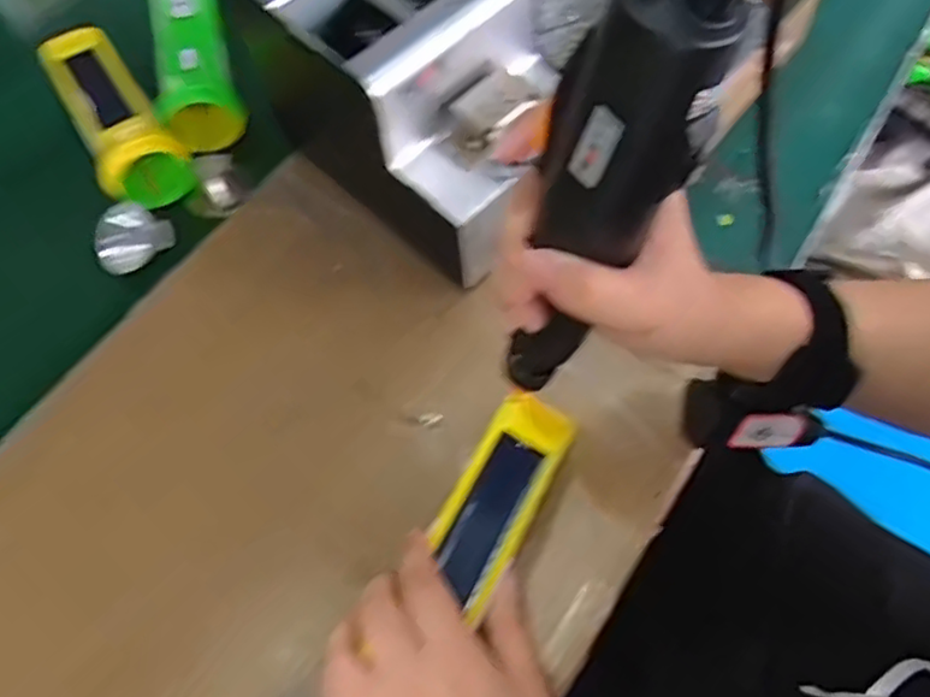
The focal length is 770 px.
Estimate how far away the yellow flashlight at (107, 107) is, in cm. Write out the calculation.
Edge pixels: (75, 28), (166, 207)
Actual size ≈ 14.2 cm
Size in the image = √((166 - 75)² + (207 - 28)²) = 201 px
Depth = focal length × actual size / size in the image = 770 × 14.2 / 201 = 54.4 cm
